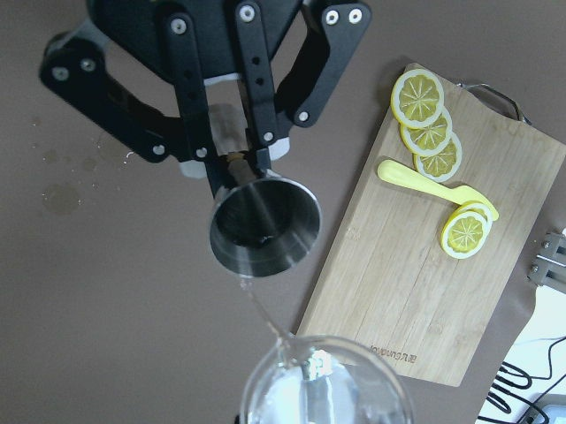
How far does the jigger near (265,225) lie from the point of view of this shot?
~181 millimetres
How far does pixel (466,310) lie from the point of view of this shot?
~498 millimetres
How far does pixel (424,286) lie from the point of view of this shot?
~473 millimetres
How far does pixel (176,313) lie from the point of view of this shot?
~413 millimetres
